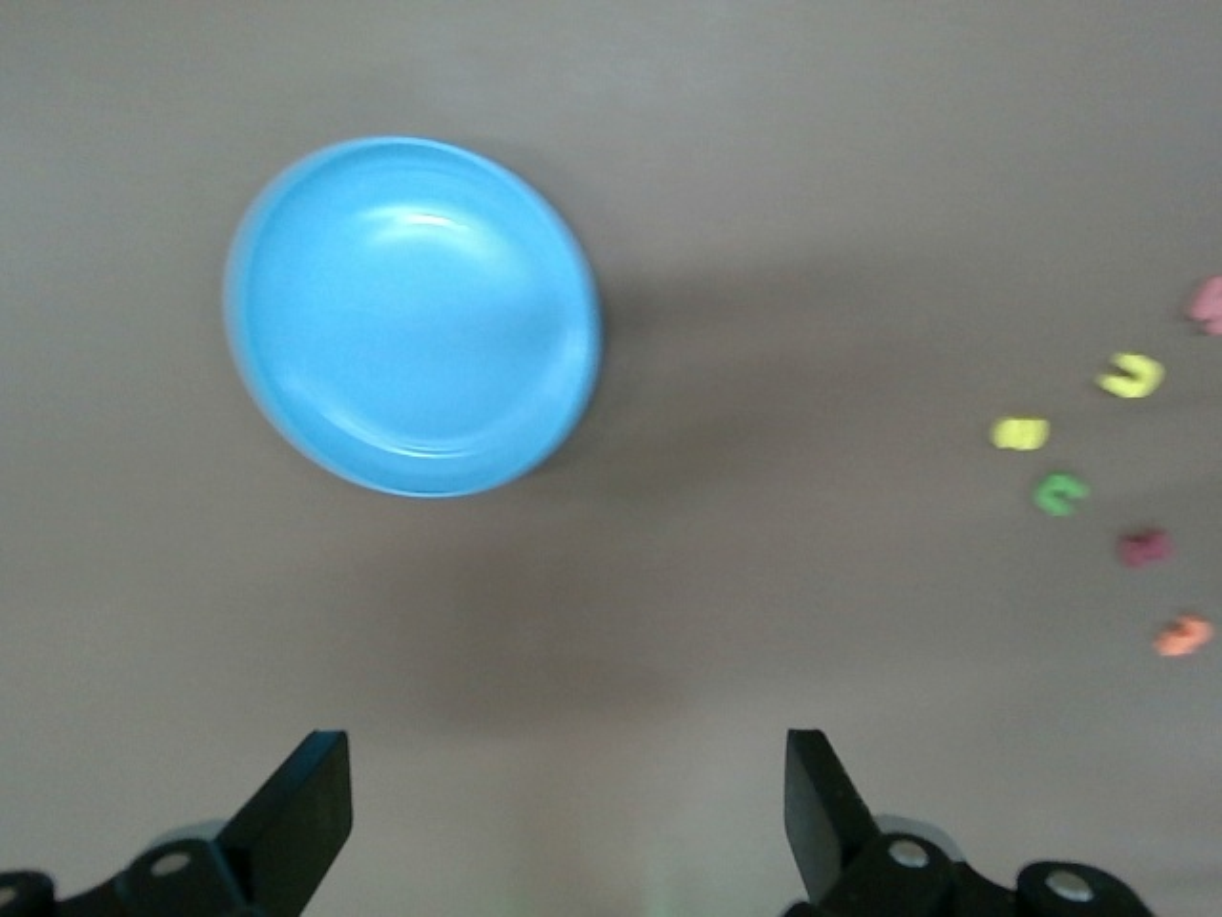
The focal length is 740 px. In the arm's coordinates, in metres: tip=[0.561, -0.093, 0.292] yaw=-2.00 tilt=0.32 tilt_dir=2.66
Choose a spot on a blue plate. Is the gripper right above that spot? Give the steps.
Blue plate: at (413, 304)
Where the gripper would land: (606, 373)
Gap right in the picture ≈ -0.108 m
Gap up in the picture ≈ 0.043 m
Picture right, in the arm's axes = (cos(yaw), sin(yaw)) = (cos(-2.00), sin(-2.00)) = (-0.416, -0.909)
Picture up, in the arm's axes = (-sin(yaw), cos(yaw)) = (0.909, -0.416)
Move = gap right · picture right + gap up · picture up = -0.108 · (-0.416, -0.909) + 0.043 · (0.909, -0.416) = (0.084, 0.080) m
Target = tip + move = (0.561, -0.093) + (0.084, 0.080) = (0.645, -0.013) m
Length of the move = √(0.084² + 0.080²) = 0.116 m
Lined up (within 0.02 m)? 0.116 ≥ 0.02, so no
